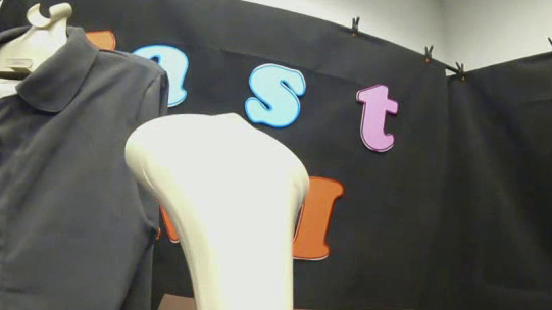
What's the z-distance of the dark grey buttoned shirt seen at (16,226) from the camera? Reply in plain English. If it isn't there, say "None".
Its depth is about 30.6 centimeters.

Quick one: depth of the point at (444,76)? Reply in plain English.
About 154.5 centimeters from the camera.

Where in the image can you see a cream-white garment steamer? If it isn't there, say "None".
(230,267)

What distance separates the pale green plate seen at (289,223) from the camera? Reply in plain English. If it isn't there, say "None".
None

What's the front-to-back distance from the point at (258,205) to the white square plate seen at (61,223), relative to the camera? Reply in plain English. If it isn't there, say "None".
None

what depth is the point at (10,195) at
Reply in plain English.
It's about 31.3 centimeters away.

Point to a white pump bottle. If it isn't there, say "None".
None

